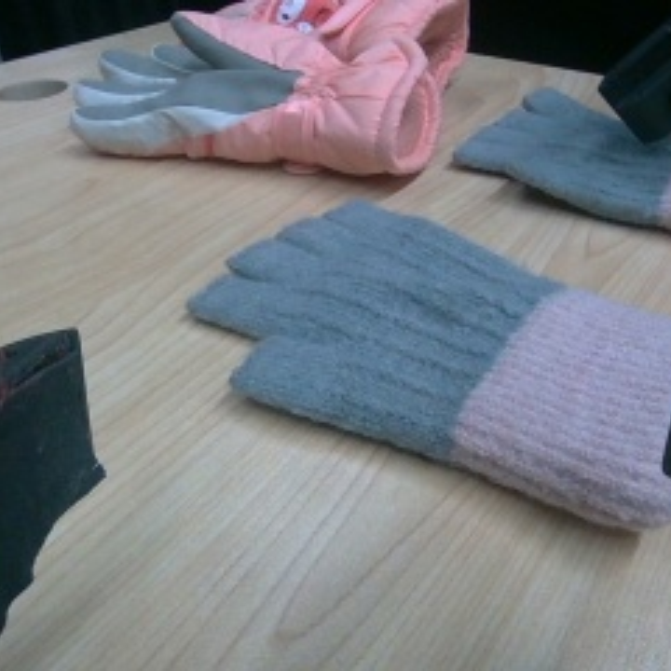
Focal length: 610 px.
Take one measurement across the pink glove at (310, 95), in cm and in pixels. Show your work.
Actual size: about 18.6 cm
Edge pixels: (108, 80), (437, 105)
Apparent size = sqrt((437 - 108)^2 + (105 - 80)^2) = 330 px
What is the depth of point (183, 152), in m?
0.313
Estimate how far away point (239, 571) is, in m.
0.138
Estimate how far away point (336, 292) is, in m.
0.204
